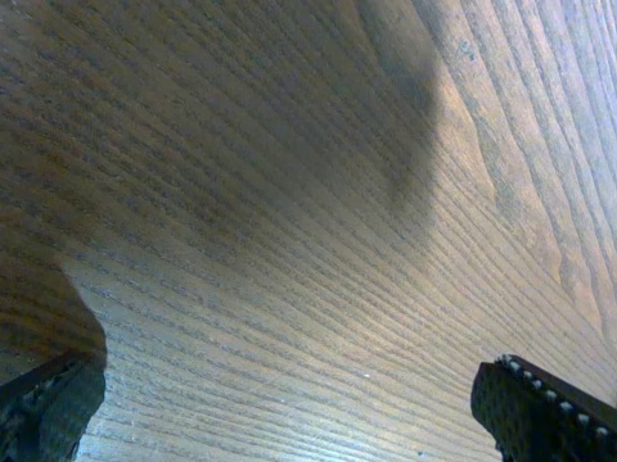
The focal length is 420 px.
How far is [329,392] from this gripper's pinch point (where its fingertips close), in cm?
5.7

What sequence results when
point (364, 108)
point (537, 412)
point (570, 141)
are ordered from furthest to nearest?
point (570, 141)
point (364, 108)
point (537, 412)

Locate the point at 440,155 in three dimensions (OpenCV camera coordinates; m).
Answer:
(0.045, -0.026, 0.145)

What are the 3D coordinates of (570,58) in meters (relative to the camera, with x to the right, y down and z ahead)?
(0.107, -0.071, 0.174)

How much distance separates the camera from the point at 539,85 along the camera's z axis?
0.167 metres

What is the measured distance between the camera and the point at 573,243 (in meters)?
0.222

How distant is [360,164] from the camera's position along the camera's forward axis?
0.414ft

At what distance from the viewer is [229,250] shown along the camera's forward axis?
0.109 metres

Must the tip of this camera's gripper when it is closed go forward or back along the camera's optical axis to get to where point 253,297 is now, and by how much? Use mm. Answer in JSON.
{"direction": "forward", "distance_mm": 22}

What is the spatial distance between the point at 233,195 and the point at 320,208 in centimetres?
2.8

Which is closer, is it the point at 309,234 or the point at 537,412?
the point at 537,412

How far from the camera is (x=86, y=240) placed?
88 millimetres

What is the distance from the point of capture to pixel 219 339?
0.375ft

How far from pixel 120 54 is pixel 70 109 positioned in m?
0.015

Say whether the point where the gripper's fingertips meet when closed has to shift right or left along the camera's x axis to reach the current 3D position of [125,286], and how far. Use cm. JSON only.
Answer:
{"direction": "left", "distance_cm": 3.8}

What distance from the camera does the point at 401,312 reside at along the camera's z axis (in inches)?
6.15

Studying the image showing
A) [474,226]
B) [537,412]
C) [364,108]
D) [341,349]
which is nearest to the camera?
[537,412]

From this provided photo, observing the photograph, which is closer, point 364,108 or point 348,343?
point 364,108

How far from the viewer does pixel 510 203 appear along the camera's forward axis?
0.178m

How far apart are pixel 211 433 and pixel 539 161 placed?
167 millimetres

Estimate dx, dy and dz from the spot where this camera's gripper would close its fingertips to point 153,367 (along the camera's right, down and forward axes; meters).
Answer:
(-0.035, 0.001, 0.010)

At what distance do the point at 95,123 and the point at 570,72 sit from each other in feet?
0.604

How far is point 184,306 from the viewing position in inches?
4.16

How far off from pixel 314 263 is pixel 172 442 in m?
0.064

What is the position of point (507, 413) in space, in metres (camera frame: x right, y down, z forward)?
(0.043, 0.040, 0.092)

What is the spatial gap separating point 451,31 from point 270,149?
0.074m

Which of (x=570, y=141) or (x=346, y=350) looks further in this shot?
(x=570, y=141)
